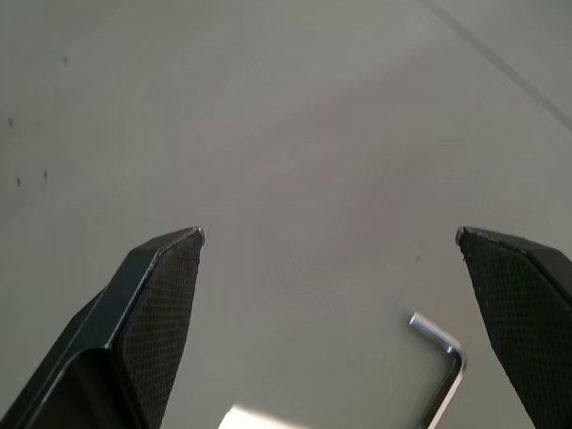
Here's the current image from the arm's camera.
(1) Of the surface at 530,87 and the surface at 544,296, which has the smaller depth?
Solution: The surface at 544,296.
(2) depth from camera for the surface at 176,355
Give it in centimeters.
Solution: ~7.9 cm.
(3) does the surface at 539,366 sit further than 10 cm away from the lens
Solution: No.
